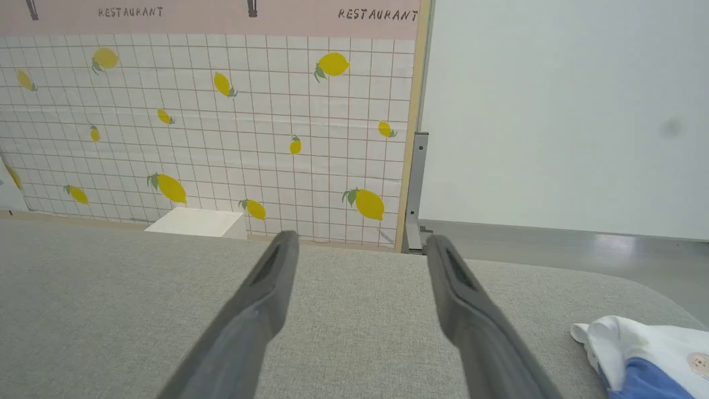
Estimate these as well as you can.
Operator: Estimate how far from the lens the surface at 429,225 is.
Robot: The range from the camera to the surface at 429,225 is 45.0 inches.
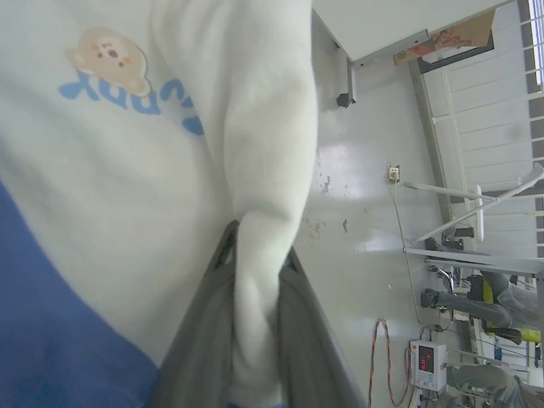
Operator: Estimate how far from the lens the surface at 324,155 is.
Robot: The range from the camera to the surface at 324,155 is 41.4 inches.
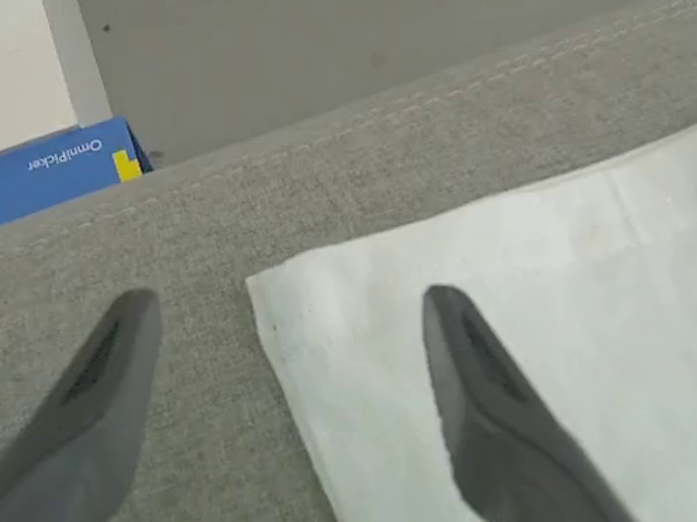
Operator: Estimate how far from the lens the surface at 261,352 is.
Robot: The range from the camera to the surface at 261,352 is 5.9 inches.
